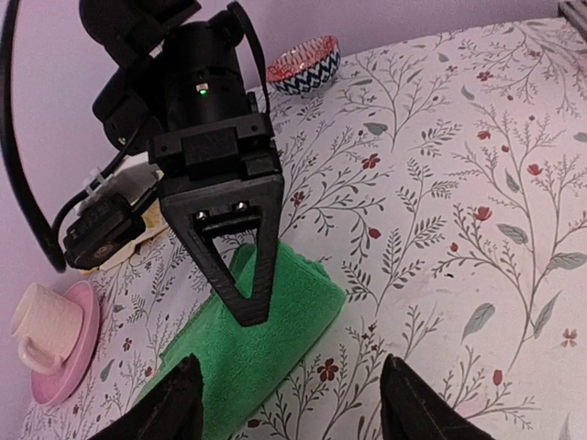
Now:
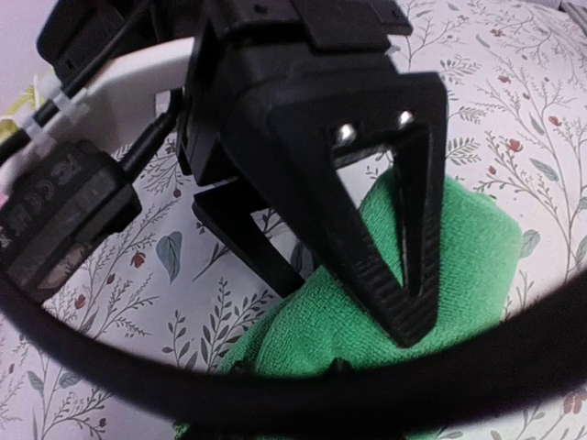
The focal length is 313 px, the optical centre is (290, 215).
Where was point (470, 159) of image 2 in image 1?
[434, 240]
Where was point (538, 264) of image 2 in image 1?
[488, 337]
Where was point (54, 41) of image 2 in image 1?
moved
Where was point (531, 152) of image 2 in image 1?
[500, 217]
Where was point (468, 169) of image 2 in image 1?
[430, 250]
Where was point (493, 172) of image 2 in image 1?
[455, 249]
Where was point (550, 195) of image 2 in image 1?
[514, 262]
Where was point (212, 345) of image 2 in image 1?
hidden
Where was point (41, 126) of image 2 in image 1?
moved
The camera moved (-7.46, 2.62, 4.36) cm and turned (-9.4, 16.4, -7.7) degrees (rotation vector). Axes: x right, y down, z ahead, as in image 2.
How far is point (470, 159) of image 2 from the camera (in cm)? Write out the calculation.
In image 1: (434, 240)
Lens distortion: too large to triangulate
Depth by eye: about 16.9 cm
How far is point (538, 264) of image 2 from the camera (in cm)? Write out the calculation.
In image 1: (488, 337)
Lens distortion: too large to triangulate
Depth by eye: about 12.6 cm
